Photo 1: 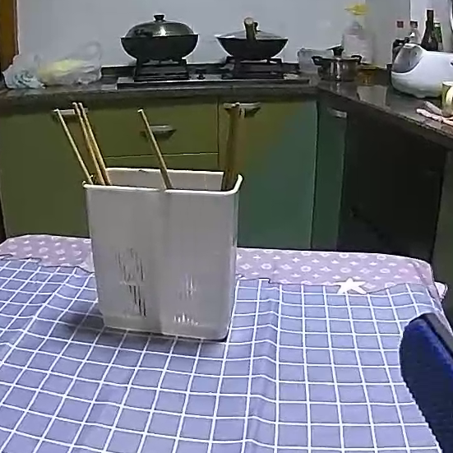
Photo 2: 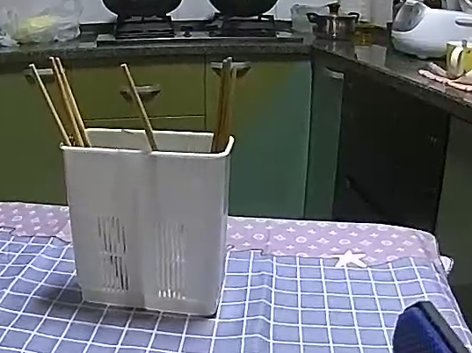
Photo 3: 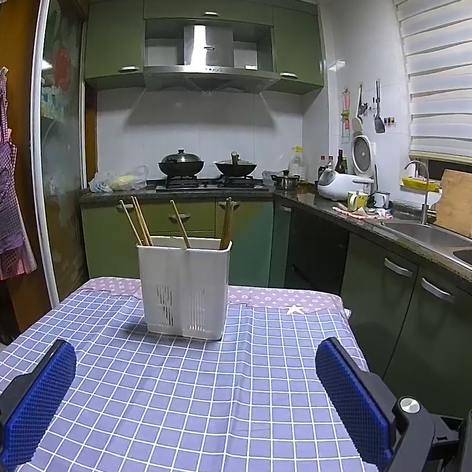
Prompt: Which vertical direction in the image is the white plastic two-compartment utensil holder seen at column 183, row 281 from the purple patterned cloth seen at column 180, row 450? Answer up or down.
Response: up

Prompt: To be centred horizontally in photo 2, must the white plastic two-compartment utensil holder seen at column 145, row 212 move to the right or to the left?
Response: right

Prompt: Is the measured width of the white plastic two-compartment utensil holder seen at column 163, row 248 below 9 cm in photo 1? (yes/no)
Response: no

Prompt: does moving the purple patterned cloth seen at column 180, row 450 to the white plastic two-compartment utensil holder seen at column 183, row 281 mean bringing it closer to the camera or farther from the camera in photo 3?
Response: farther

